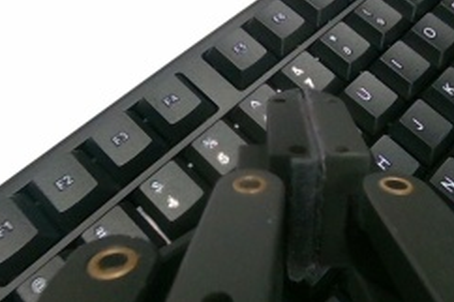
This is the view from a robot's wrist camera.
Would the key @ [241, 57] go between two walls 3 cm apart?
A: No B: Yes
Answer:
B
